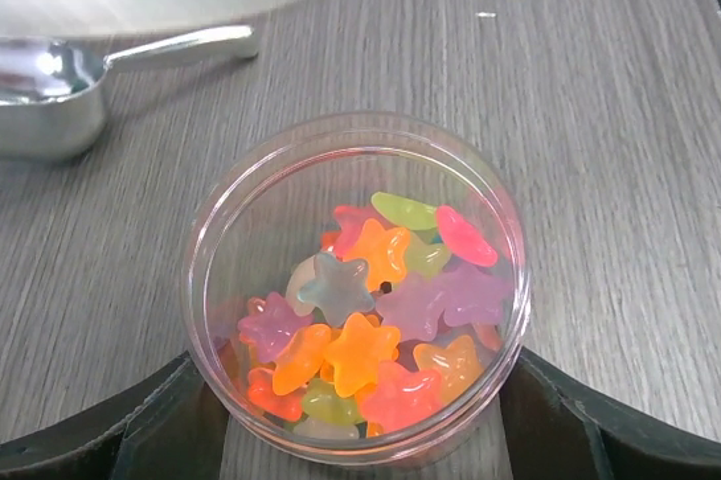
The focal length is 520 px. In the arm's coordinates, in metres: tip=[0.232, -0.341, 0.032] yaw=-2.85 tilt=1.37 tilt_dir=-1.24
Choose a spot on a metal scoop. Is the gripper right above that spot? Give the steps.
Metal scoop: pixel (29, 102)
Where the gripper would land: (368, 354)
Offset right in the image ≈ -0.124 m
Offset up in the image ≈ 0.098 m
Image right, in the arm's axes = (cos(yaw), sin(yaw)) = (cos(-2.85), sin(-2.85)) = (-0.958, -0.287)
Image up, in the arm's axes = (-sin(yaw), cos(yaw)) = (0.287, -0.958)
Move = offset right * image right + offset up * image up = -0.124 * (-0.958, -0.287) + 0.098 * (0.287, -0.958) = (0.147, -0.058) m
Goal = tip + move = (0.232, -0.341) + (0.147, -0.058) = (0.379, -0.399) m
Length of the move = sqrt(0.147^2 + (-0.058)^2) = 0.158 m
Lined up (within 0.02 m)? 0.158 >= 0.02, so no
